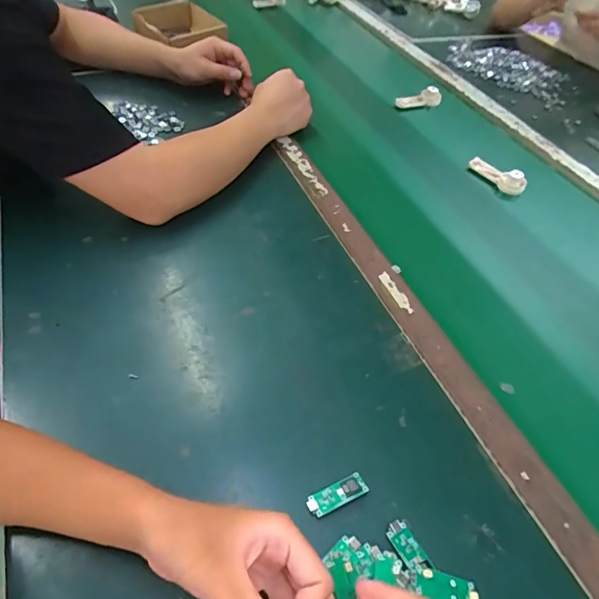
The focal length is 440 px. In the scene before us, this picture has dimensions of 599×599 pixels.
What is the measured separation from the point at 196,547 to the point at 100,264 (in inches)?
14.61

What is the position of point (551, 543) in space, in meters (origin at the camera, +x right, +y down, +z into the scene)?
(0.204, 0.197, 0.372)

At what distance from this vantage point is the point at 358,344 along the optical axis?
47.8 centimetres

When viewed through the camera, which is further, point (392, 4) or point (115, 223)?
point (392, 4)

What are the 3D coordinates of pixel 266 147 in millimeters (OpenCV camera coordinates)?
(-51, -239, 677)

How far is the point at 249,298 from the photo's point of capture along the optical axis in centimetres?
49.9

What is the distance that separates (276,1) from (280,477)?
1.17 m

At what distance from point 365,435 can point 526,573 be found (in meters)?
0.15

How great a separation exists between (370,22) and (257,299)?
873mm

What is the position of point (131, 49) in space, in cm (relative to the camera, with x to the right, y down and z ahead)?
(-29.2, -43.5, 73.3)

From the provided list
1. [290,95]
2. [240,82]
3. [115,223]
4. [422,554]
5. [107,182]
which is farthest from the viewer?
[240,82]

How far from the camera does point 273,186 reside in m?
0.63

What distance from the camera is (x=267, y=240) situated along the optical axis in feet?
1.84

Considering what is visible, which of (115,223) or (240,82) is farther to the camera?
(240,82)

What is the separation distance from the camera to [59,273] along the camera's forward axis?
0.51m

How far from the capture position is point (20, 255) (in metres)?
0.50

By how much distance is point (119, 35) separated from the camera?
717mm

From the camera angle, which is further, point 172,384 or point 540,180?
point 540,180

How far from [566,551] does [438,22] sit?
1284mm

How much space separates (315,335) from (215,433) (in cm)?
14.6

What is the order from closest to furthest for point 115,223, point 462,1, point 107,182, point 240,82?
1. point 107,182
2. point 115,223
3. point 240,82
4. point 462,1

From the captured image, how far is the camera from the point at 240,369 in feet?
1.46

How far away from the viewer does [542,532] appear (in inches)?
14.79
